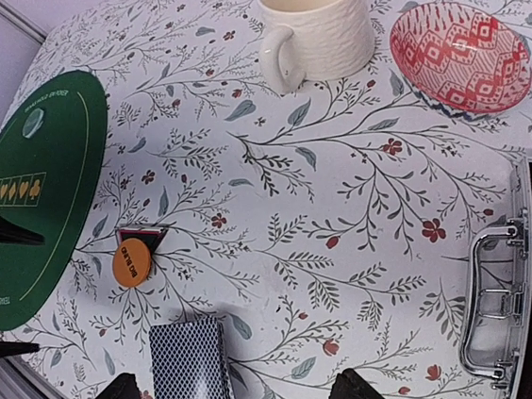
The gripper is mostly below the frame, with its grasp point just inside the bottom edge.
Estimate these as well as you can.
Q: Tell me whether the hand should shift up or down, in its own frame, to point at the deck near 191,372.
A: down
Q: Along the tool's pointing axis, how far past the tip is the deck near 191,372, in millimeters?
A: 96 mm
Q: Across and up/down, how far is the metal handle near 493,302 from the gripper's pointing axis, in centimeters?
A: 18.6 cm to the right, 3.6 cm down
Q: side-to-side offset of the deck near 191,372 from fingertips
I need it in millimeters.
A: 32 mm to the left
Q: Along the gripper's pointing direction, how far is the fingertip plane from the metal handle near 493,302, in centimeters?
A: 6.9 cm
